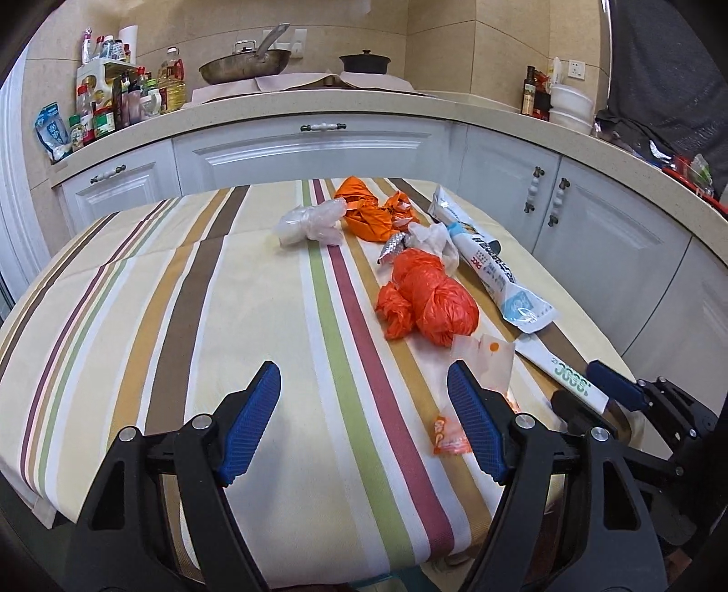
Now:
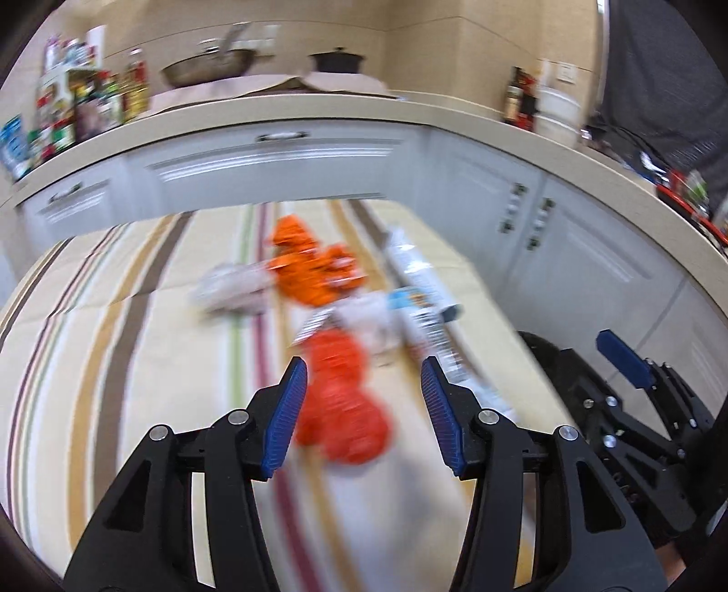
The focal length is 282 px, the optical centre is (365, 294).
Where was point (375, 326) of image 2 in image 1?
[443, 243]
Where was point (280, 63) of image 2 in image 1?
[309, 65]
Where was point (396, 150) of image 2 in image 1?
[425, 142]
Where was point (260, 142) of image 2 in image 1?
[302, 132]
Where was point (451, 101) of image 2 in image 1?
[472, 98]
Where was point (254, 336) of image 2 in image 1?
[332, 261]
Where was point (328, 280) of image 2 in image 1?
[395, 219]
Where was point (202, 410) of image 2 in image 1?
[290, 314]
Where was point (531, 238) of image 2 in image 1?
[552, 215]
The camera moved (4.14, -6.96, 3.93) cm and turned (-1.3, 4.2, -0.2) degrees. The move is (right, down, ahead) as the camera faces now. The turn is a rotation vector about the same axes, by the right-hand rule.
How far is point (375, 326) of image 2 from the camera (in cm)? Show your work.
In image 1: (443, 243)
Lens distortion: small
Without the rotation = (443, 243) rotated by (1.3, -4.2, 0.2) degrees = (422, 238)
Shift in y = 238 - 326 = -88 px
Pixels from centre = 238 - 294 = -56 px
Depth = (focal length · move down - pixels from centre · move ahead) / shift = (282 · (-6.96) - (-56) · 3.93) / (-88) = (-1962.72 - (-220.08)) / (-88) = -1742.64 / (-88) = 19.8 cm
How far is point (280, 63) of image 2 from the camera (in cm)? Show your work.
In image 1: (309, 65)
Lens distortion: too large to triangulate
Estimated depth ≈ 79.0 cm
